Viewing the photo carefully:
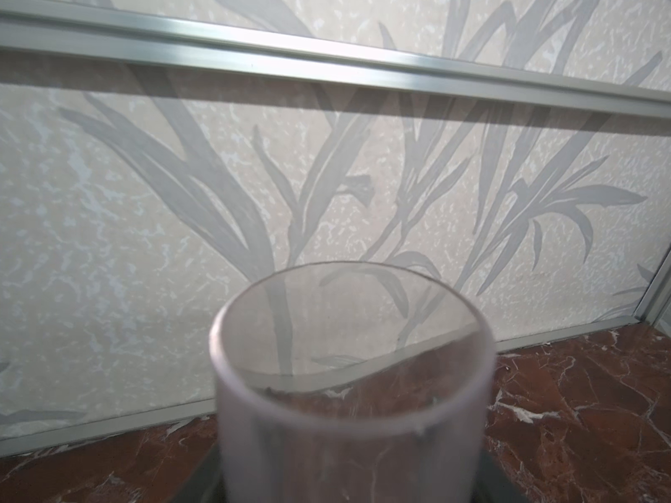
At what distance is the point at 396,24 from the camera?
287 mm

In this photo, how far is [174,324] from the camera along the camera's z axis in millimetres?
361

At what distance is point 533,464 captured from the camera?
1.072 feet

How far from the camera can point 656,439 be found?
1.163 ft

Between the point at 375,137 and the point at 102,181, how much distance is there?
0.279m

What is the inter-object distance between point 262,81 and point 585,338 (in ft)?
2.230

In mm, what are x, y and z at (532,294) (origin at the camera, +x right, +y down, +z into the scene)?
(373, 76, 512)

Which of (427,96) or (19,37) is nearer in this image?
(19,37)

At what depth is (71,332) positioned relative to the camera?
334 mm

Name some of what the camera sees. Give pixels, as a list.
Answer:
- wine glass [349,414]

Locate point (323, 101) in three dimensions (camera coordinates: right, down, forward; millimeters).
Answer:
(-12, -148, 299)

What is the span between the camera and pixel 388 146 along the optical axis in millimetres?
336

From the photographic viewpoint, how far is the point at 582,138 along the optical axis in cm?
39.9

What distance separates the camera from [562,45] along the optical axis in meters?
0.335

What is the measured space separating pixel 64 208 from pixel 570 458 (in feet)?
2.026

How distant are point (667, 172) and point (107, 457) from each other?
92.6 cm

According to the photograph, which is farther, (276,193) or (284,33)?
(276,193)
